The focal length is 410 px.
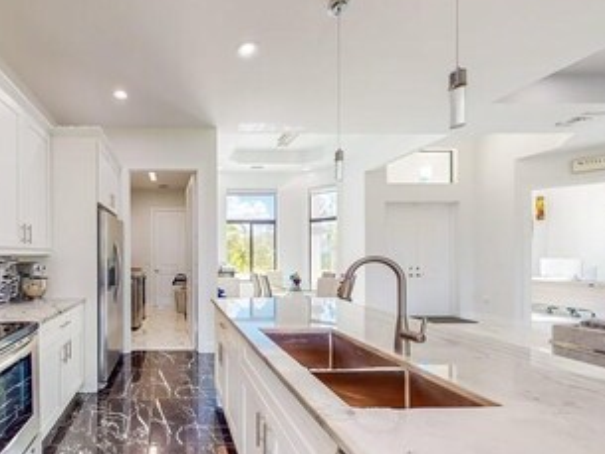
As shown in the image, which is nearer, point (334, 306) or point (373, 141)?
point (334, 306)

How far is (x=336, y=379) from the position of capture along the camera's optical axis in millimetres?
1804

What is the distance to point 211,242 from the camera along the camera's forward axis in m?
4.78

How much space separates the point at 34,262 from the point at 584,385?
349 centimetres

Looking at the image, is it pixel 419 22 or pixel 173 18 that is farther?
pixel 419 22

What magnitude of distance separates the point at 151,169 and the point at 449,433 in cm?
455

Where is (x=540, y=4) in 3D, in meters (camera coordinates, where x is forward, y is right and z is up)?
(3.20, 1.31, 1.34)

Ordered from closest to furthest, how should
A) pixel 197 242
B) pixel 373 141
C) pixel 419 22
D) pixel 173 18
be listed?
pixel 173 18 → pixel 419 22 → pixel 197 242 → pixel 373 141

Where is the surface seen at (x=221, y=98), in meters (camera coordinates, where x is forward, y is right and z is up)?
(4.06, -0.88, 1.27)

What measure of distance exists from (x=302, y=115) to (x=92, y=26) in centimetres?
271

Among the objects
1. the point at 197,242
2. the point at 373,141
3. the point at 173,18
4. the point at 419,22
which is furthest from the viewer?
the point at 373,141

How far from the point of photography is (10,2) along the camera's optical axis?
2.15 m

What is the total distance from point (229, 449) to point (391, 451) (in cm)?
199

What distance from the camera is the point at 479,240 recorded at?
321 inches

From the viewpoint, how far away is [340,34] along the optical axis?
10.4 ft

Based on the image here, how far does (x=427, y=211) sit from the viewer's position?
330 inches

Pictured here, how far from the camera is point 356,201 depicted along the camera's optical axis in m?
7.54

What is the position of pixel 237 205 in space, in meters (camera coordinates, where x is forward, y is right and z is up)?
(9.07, -1.62, 0.46)

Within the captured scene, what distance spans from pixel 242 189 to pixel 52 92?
572cm

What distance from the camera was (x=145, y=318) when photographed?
21.9 feet

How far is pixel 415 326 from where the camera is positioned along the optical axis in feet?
6.25

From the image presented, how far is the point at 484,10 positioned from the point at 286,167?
5.45 meters

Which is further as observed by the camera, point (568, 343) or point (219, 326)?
point (568, 343)
